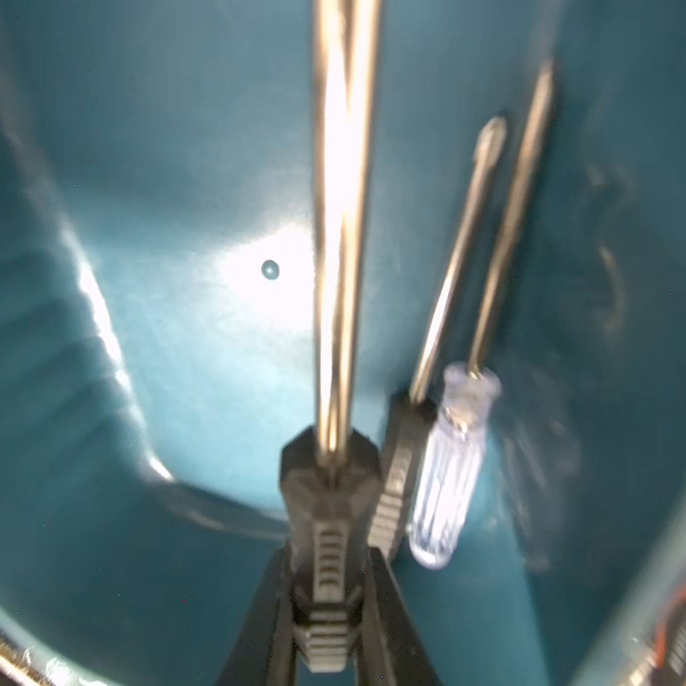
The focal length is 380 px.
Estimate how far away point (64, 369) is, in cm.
12.4
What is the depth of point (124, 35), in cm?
9.1
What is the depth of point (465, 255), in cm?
10.1
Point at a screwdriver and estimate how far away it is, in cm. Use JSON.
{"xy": [459, 432], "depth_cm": 12.2}
